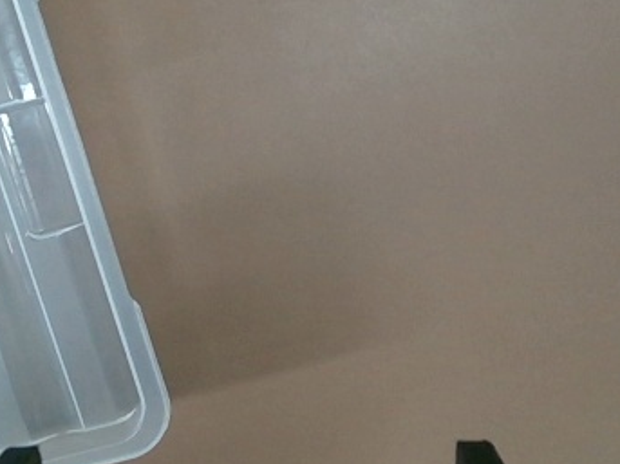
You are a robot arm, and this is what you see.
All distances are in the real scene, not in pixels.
Estimate the distance that separates the spot at pixel (x=364, y=333) and the spot at pixel (x=234, y=143). Roughly is fine.
Answer: approximately 21 cm
What's the straight distance from the spot at pixel (x=611, y=114) over to the spot at pixel (x=49, y=18)? Roughly is fine.
Answer: approximately 49 cm
Checking: how far is the spot at pixel (x=611, y=114) from my camera right now? Roughly is fine.
Answer: approximately 60 cm
what is distance of the spot at pixel (x=364, y=333) to the camera
Roughly is fine.
Answer: approximately 64 cm
Please report the distance between the lens and the spot at pixel (x=512, y=157). Roughly is fine.
Answer: approximately 61 cm
